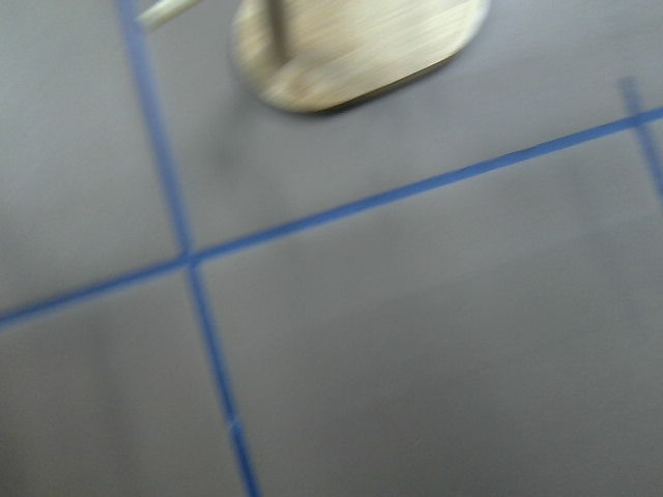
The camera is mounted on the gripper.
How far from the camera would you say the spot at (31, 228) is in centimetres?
Around 40.1cm
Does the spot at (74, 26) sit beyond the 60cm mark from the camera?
No
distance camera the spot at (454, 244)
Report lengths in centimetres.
Around 40.7cm
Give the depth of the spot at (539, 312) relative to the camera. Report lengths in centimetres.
Around 40.1cm
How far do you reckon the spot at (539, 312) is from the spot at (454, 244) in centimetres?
Around 8.9cm
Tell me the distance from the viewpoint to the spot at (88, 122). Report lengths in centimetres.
Around 41.6cm
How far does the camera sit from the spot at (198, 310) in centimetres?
Around 39.4cm
